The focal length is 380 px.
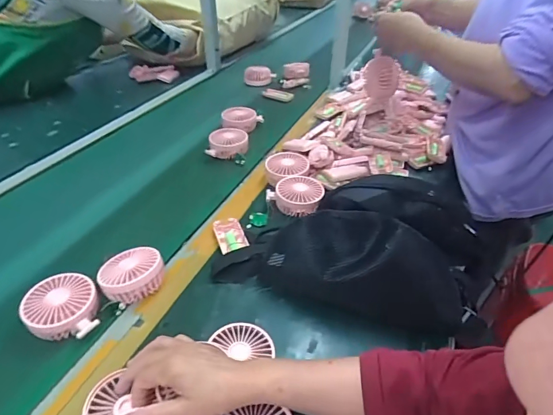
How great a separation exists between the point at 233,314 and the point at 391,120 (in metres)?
0.589

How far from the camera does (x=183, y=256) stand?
0.611 meters

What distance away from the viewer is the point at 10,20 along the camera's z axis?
0.972 meters

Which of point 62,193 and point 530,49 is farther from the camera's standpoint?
point 62,193

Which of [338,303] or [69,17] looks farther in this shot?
[69,17]

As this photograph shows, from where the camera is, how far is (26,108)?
1039mm

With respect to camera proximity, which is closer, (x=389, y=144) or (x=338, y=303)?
(x=338, y=303)

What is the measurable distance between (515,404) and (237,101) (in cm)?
103.1

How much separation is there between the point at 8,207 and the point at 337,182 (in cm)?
63.1

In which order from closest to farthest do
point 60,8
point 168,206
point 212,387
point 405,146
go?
point 212,387, point 168,206, point 405,146, point 60,8

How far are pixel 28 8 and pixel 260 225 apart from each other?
84.9cm

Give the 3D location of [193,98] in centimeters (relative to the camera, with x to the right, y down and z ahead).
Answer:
(-23.6, -30.9, 107.8)

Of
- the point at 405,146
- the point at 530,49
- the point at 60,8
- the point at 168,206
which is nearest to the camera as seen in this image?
the point at 530,49

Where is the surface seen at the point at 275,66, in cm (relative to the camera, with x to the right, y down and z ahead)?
(-0.3, -56.5, 152.6)

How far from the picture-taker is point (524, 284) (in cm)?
90.8

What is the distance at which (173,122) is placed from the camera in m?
1.036

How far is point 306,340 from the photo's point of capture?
0.522 meters

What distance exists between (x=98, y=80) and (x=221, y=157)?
529 mm

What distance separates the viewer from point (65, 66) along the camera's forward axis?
112.2cm

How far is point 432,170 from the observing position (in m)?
0.812

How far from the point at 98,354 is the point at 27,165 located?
20.85 inches

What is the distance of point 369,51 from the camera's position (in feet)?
4.552

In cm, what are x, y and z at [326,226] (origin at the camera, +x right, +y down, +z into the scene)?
(6.9, 2.6, 52.1)
